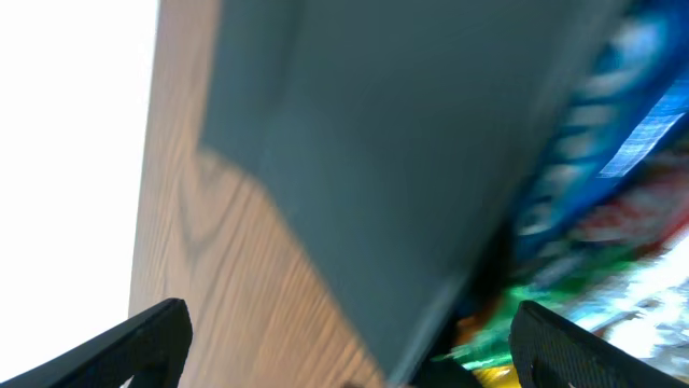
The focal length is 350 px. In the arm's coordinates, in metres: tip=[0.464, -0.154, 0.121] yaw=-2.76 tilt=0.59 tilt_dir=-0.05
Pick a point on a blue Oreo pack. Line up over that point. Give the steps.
Blue Oreo pack: at (628, 107)
Going straight down, the gripper lands at: (461, 213)
Error right in the picture ≈ 0.064 m
Error up in the picture ≈ 0.057 m
Picture right, in the arm's axes = (cos(yaw), sin(yaw)) = (cos(-2.76), sin(-2.76)) = (-0.928, -0.372)
Picture up, in the arm's axes = (-sin(yaw), cos(yaw)) = (0.372, -0.928)
Move = error right × picture right + error up × picture up = 0.064 × (-0.928, -0.372) + 0.057 × (0.372, -0.928) = (-0.038, -0.077) m
Target = tip + move = (0.464, -0.154) + (-0.038, -0.077) = (0.426, -0.231) m
Length of the move = √((-0.038)² + (-0.077)²) = 0.086 m
Lined up before moving (within 0.02 m)? 0.086 ≥ 0.02, so no
